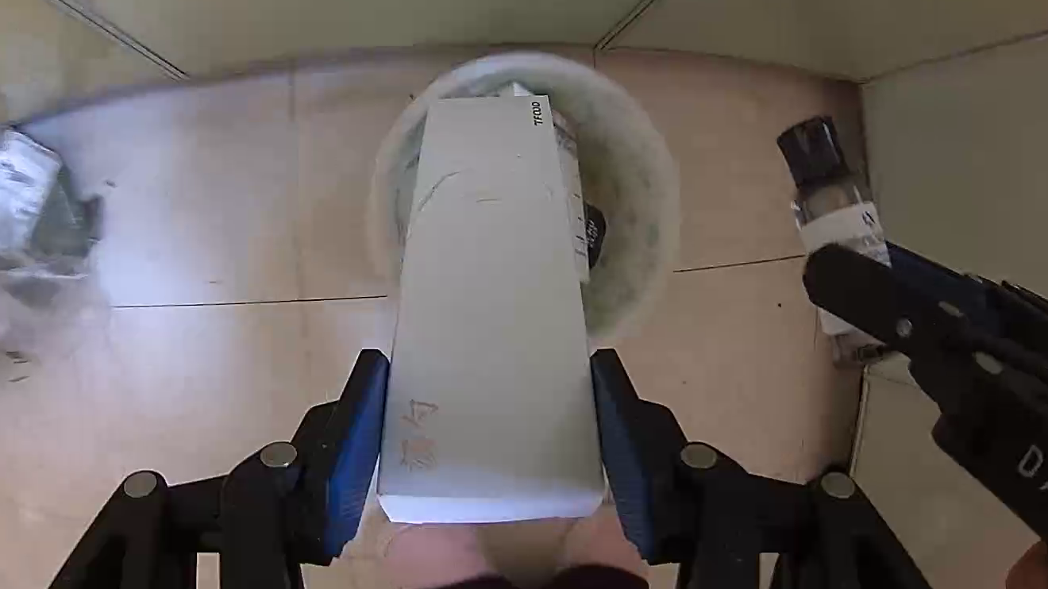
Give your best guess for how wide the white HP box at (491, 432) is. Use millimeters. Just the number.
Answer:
45
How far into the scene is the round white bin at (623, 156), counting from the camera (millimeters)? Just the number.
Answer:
282
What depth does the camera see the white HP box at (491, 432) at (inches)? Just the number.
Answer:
3.9
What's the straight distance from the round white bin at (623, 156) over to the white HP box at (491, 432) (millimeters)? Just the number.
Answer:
218
